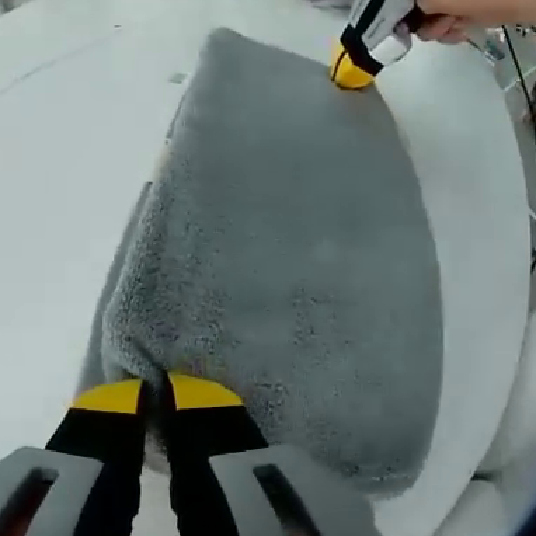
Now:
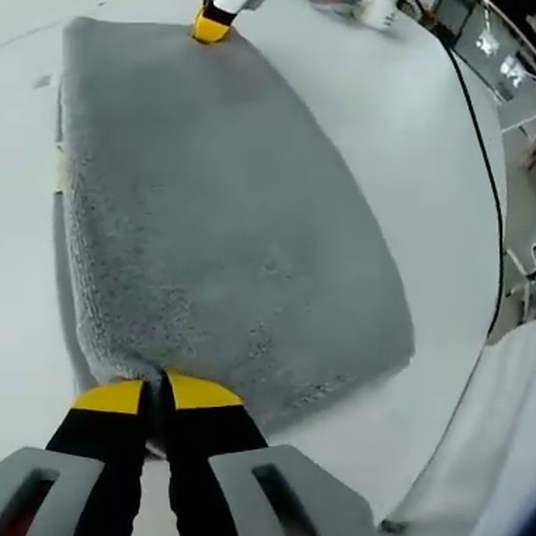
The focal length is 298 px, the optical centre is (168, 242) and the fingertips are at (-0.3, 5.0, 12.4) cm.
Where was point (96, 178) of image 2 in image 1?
[184, 179]
